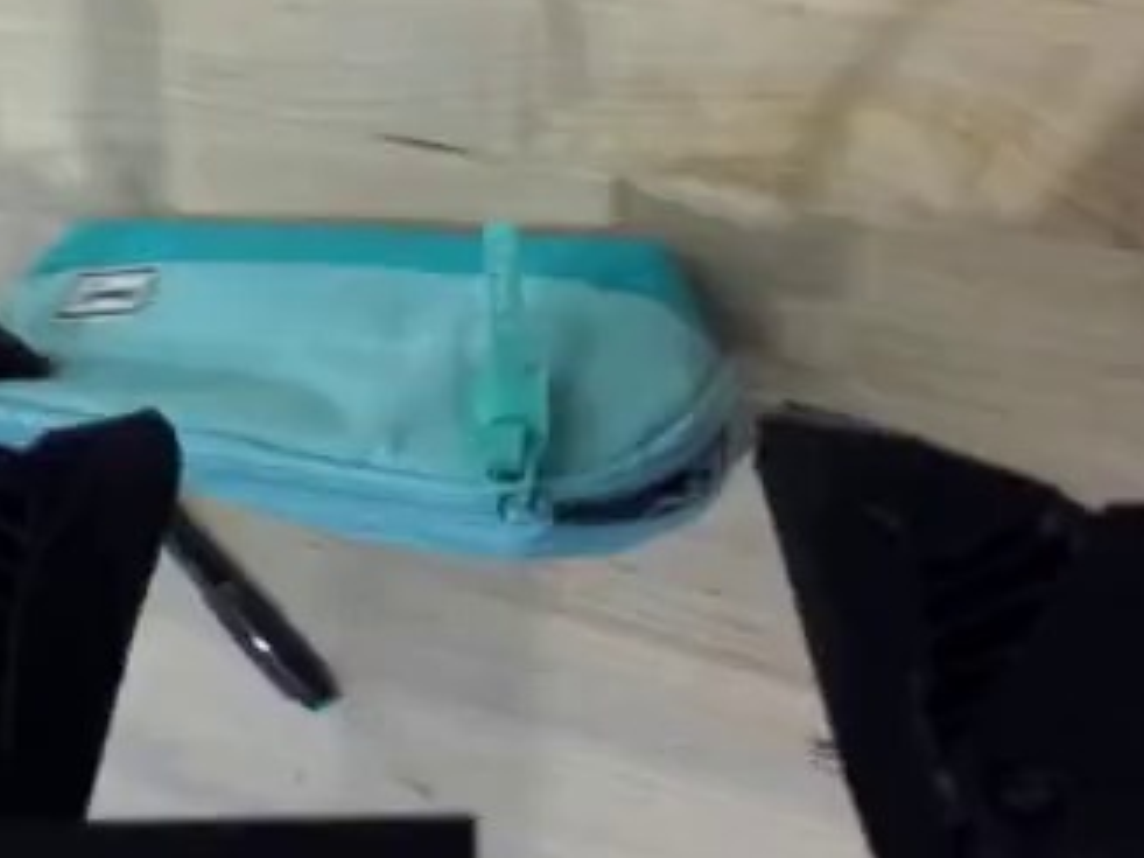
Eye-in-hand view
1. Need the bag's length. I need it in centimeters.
18.5
